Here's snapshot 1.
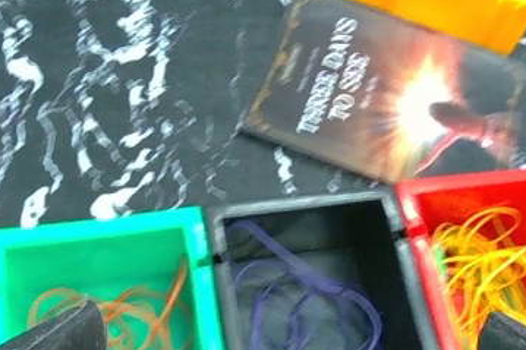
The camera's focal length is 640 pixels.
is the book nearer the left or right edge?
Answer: Right
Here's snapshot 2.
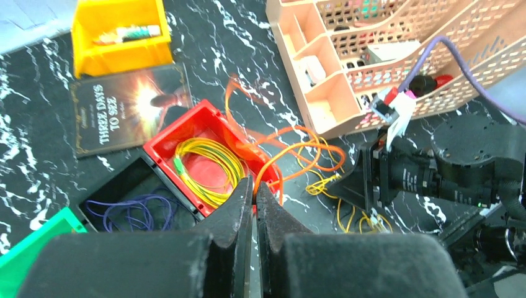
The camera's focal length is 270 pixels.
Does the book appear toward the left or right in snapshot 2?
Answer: Left
